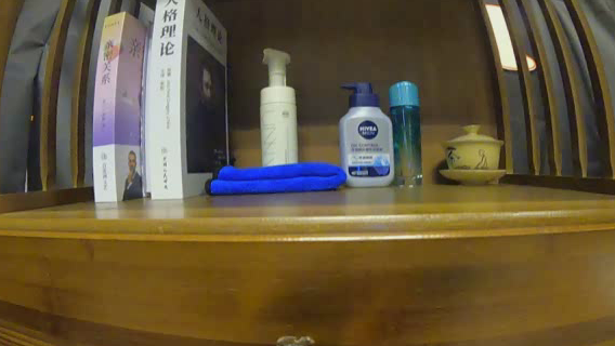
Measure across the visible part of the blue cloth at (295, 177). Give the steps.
Actual size ≈ 13.7 cm
Edge pixels: (210, 181), (345, 175)
Apparent size = √((345 - 210)² + (181 - 175)²) = 135 px
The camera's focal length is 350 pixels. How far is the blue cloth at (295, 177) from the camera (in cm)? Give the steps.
Depth = focal length × actual size / apparent size = 350 × 13.7 / 135 = 35.5 cm
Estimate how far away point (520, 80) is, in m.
0.362
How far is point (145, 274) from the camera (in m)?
0.167
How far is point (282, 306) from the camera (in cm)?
16.1
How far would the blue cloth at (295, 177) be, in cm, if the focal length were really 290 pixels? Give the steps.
Depth = focal length × actual size / apparent size = 290 × 13.7 / 135 = 29.4 cm
